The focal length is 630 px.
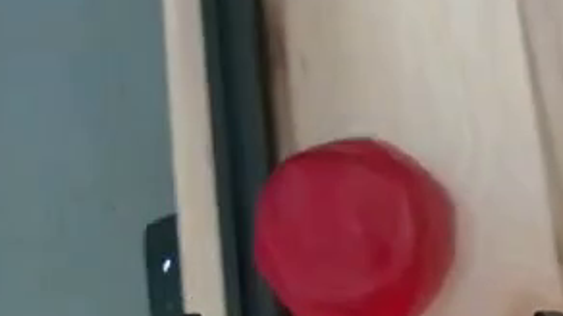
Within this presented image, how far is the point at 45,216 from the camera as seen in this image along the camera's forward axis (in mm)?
1315

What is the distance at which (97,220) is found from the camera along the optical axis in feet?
4.159

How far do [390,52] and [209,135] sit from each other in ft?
0.245

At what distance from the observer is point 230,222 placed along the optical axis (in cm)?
22.7

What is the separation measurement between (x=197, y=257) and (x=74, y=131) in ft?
3.812

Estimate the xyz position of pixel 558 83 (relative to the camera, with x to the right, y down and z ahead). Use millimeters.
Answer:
(96, -26, 213)

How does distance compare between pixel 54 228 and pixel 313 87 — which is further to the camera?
pixel 54 228

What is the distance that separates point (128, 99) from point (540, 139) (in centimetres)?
115.7

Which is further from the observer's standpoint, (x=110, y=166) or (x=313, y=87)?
(x=110, y=166)

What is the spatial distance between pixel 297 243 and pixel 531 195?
0.087 m

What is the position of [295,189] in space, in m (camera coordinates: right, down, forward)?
(0.005, 0.010, 0.185)

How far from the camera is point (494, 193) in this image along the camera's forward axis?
0.701ft

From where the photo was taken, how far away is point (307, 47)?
0.816ft

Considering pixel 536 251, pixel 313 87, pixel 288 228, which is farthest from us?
pixel 313 87

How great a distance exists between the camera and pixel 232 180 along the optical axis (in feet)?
0.759

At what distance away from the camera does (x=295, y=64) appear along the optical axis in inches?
9.81

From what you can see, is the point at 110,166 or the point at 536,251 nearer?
the point at 536,251

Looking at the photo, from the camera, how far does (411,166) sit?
0.184 m

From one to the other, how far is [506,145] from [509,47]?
0.036 meters

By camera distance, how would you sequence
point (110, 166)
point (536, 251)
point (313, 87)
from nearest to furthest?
point (536, 251)
point (313, 87)
point (110, 166)

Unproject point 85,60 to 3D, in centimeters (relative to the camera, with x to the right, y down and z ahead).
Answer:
(-40.4, -19.8, 134.8)

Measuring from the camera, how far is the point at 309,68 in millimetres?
247

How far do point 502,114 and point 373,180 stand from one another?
0.069 meters
